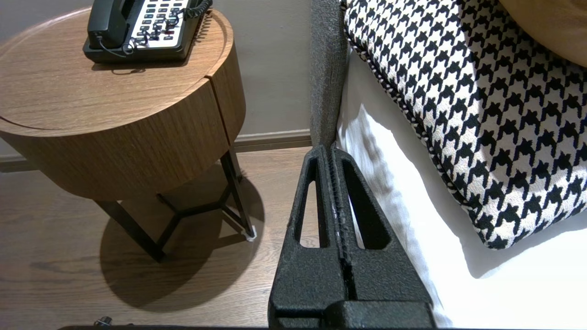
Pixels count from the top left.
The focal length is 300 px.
Depth check: which is nearer the camera, the table at column 115, row 119 or the phone at column 142, row 30?
A: the phone
B: the table
-> B
Depth check: which is nearer the camera, the surface at column 254, row 126 or the surface at column 484, row 309?
A: the surface at column 484, row 309
B: the surface at column 254, row 126
-> A
Depth check: which is nearer the camera, the surface at column 403, row 21 or the surface at column 506, row 124?
A: the surface at column 403, row 21
B: the surface at column 506, row 124
-> B
Depth check: which is nearer the camera, the surface at column 491, row 222 or the surface at column 205, row 298?
A: the surface at column 205, row 298
B: the surface at column 491, row 222
-> B
Is it more than 0.2 metres from the camera to the surface at column 456, row 111?
A: No
B: Yes
-> B
dist the table at column 115, row 119 to the surface at column 484, row 309?
A: 0.106 metres
B: 0.223 metres
C: 0.473 metres
-> C
